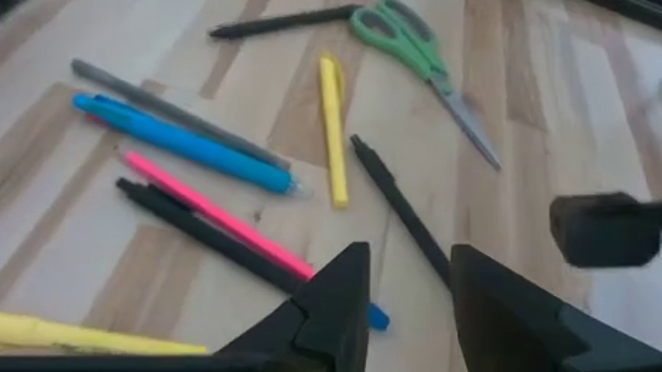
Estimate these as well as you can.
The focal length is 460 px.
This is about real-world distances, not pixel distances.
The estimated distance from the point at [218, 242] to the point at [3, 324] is 4 in.
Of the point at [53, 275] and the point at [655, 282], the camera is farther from the point at [655, 282].
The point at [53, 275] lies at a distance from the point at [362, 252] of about 7 in.
